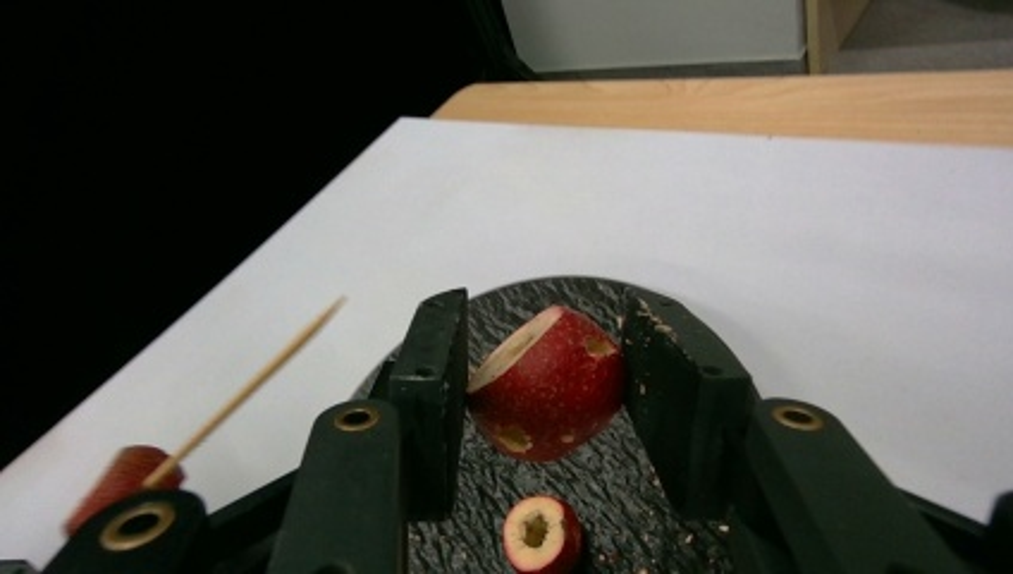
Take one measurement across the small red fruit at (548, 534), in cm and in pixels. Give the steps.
Physical size ≈ 2.9 cm
Edge pixels: (502, 534), (581, 534)
Size in the image = 581 − 502 = 79 px
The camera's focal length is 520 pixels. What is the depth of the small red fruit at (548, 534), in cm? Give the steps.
Depth = focal length × physical size ÷ size in the image = 520 × 2.9 ÷ 79 = 19.1 cm
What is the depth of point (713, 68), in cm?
131.2
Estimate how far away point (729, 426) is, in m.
0.070
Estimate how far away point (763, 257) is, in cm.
25.7
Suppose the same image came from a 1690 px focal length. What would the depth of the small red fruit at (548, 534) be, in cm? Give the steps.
Depth = focal length × physical size ÷ size in the image = 1690 × 2.9 ÷ 79 = 62.0 cm
